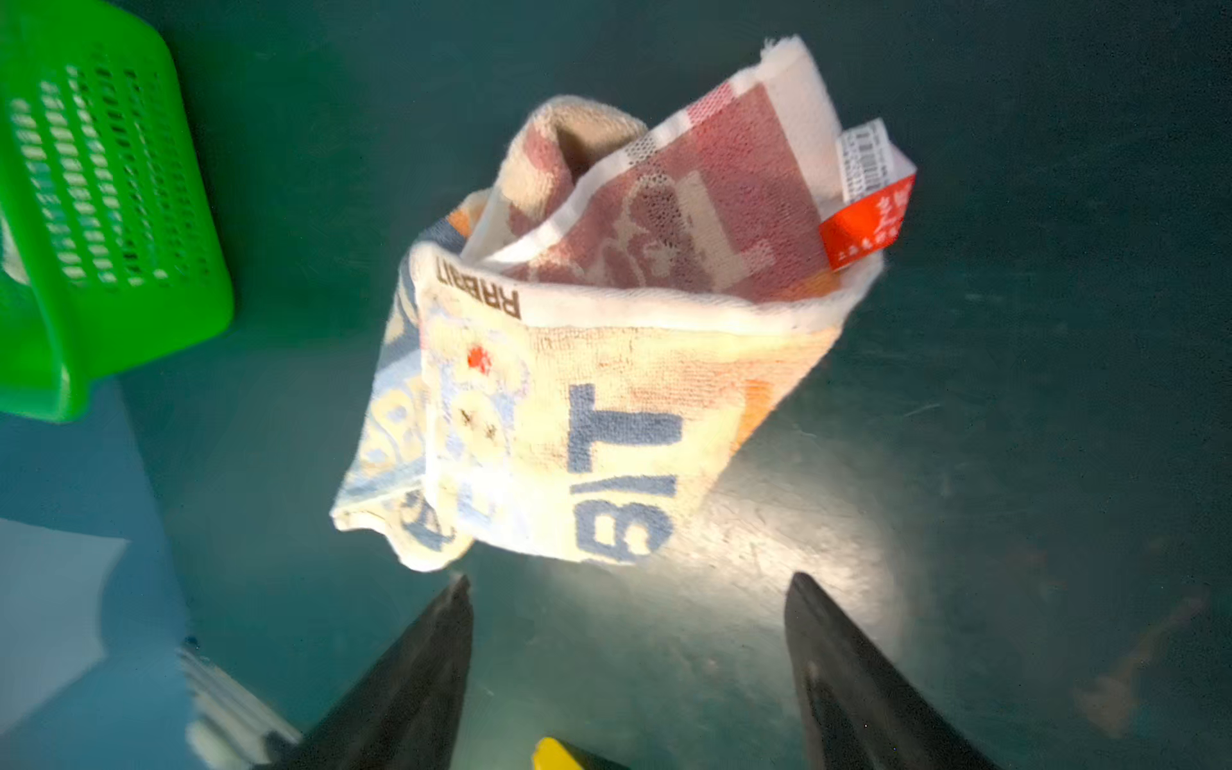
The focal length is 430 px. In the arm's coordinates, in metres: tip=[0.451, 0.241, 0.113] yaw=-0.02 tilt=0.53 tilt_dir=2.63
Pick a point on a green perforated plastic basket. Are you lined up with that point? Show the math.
Green perforated plastic basket: pixel (113, 276)
Going straight down, the gripper lands at: (697, 477)
Offset right in the image ≈ -0.346 m
Offset up in the image ≈ 0.057 m
Image right, in the arm's axes = (cos(yaw), sin(yaw)) = (cos(-0.02), sin(-0.02)) = (1.000, -0.020)
Image up, in the arm's axes = (-sin(yaw), cos(yaw)) = (0.020, 1.000)
Move = offset right · image right + offset up · image up = -0.346 · (1.000, -0.020) + 0.057 · (0.020, 1.000) = (-0.345, 0.064) m
Target = tip + move = (0.451, 0.241) + (-0.345, 0.064) = (0.106, 0.305) m
Distance to move = √((-0.345)² + 0.064²) = 0.351 m
Lined up (within 0.02 m)? 0.351 ≥ 0.02, so no
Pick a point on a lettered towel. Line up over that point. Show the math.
Lettered towel: pixel (622, 298)
Going straight down, the gripper lands at: (697, 477)
Offset right in the image ≈ -0.018 m
Offset up in the image ≈ 0.059 m
Image right, in the arm's axes = (cos(yaw), sin(yaw)) = (cos(-0.02), sin(-0.02)) = (1.000, -0.020)
Image up, in the arm's axes = (-sin(yaw), cos(yaw)) = (0.020, 1.000)
Move = offset right · image right + offset up · image up = -0.018 · (1.000, -0.020) + 0.059 · (0.020, 1.000) = (-0.017, 0.059) m
Target = tip + move = (0.451, 0.241) + (-0.017, 0.059) = (0.434, 0.300) m
Distance to move = √((-0.017)² + 0.059²) = 0.061 m
Lined up before the move (within 0.02 m)? 0.061 ≥ 0.02, so no
